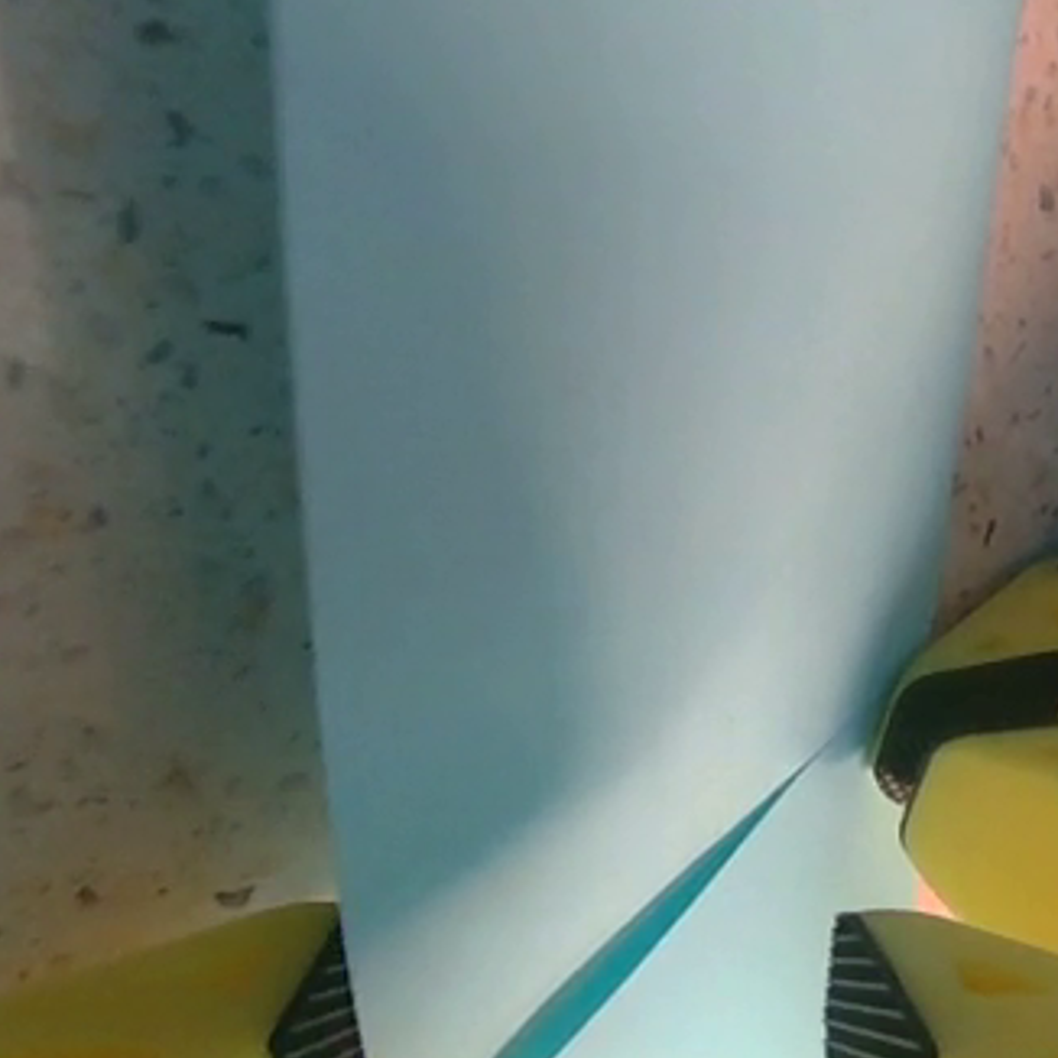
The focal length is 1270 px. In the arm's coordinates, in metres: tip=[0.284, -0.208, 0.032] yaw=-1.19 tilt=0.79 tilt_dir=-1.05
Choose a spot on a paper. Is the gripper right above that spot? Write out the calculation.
Paper: at (647, 1)
Spot straight below the gripper: (460, 861)
Error right in the image ≈ 0.022 m
Error up in the image ≈ 0.066 m
Image right, in the arm's axes = (cos(yaw), sin(yaw)) = (cos(-1.19), sin(-1.19)) = (0.372, -0.928)
Image up, in the arm's axes = (-sin(yaw), cos(yaw)) = (0.928, 0.372)
Move = error right × image right + error up × image up = 0.022 × (0.372, -0.928) + 0.066 × (0.928, 0.372) = (0.069, 0.004) m
Target = tip + move = (0.284, -0.208) + (0.069, 0.004) = (0.353, -0.204) m
Distance to move = √(0.069² + 0.004²) = 0.069 m
Lined up (within 0.02 m)? 0.069 ≥ 0.02, so no
